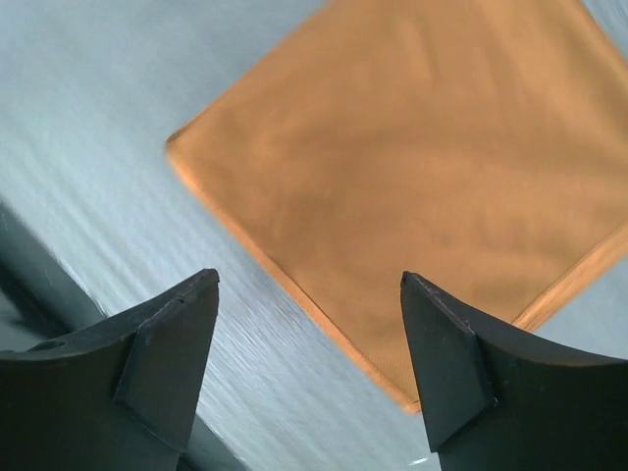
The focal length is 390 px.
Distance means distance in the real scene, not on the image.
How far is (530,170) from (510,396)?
0.219m

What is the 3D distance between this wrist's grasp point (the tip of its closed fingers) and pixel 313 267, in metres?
0.100

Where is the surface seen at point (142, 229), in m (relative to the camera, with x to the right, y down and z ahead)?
(-0.109, -0.004, 0.242)

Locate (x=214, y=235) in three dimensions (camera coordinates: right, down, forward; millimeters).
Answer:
(-64, 1, 244)

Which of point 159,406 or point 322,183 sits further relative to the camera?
point 322,183

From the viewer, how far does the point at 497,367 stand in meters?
0.072

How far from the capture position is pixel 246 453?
26.5 cm

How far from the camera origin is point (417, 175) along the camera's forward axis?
0.244 metres

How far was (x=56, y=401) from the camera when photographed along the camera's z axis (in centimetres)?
5.8

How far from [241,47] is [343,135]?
0.081m

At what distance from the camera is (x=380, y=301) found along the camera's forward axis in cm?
25.4

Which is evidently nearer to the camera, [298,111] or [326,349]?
[298,111]

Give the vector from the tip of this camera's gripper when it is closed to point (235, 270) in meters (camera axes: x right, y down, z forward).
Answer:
(-0.049, 0.005, 0.098)

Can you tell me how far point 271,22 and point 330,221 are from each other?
0.125 meters

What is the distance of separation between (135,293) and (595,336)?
0.312 meters

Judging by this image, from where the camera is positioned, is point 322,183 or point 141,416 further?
point 322,183

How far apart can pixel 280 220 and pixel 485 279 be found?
0.141 m

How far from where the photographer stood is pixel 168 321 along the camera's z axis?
9.8 cm

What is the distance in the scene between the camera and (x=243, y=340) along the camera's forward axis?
25.4 cm

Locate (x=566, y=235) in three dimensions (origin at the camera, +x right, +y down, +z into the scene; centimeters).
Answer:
(16.7, 0.0, 25.3)

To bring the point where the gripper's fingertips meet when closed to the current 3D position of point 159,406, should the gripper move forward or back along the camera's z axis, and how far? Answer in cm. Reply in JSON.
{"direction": "back", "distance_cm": 5.5}

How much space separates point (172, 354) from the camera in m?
0.102

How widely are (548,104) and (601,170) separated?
2.23 inches

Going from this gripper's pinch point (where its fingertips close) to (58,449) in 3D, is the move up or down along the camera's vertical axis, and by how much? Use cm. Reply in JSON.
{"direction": "down", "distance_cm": 1.7}

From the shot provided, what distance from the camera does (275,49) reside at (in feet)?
0.756
